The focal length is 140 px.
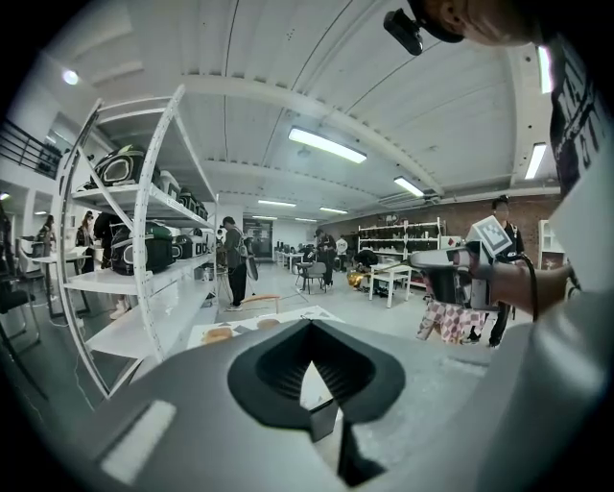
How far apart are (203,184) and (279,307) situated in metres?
2.304

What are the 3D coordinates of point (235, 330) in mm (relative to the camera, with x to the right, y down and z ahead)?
(-366, 429, 631)

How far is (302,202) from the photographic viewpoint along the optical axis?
501.2 centimetres

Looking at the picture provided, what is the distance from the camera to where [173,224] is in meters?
1.386

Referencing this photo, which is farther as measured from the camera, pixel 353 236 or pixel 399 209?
pixel 353 236

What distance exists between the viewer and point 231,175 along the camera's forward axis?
316.3cm

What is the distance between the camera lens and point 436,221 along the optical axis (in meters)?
3.274

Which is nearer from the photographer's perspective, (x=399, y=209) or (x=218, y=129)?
(x=218, y=129)

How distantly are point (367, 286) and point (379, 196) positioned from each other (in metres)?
2.948

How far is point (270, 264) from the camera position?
17.650ft

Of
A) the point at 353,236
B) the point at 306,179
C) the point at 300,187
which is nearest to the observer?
the point at 306,179

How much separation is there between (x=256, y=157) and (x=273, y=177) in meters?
0.719

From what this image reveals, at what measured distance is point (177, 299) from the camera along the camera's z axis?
43.75 inches

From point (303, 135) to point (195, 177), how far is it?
130.4cm

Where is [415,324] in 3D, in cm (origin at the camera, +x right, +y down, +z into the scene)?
(169.7, 123.0, 178.9)

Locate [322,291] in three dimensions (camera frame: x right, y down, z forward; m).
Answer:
(0.384, 1.147, 3.514)

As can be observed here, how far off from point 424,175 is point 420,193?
475 mm

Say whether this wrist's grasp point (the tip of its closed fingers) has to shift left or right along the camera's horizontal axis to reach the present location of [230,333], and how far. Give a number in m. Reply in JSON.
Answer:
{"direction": "left", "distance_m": 0.356}

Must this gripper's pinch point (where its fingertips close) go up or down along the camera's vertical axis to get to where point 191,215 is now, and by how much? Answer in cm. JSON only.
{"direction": "up", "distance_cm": 29.0}

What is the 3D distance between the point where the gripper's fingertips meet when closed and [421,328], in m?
2.112

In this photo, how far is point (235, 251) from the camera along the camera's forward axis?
7.249 feet

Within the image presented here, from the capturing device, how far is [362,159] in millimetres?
1905

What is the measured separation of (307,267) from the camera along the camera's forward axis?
3.410 meters

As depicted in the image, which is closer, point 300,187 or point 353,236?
point 300,187

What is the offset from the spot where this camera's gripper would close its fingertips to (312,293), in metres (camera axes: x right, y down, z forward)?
(0.107, 1.095, 3.268)

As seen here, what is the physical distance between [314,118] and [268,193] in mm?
3315

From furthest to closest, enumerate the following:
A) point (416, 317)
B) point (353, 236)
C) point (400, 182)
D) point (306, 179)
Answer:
1. point (353, 236)
2. point (306, 179)
3. point (400, 182)
4. point (416, 317)
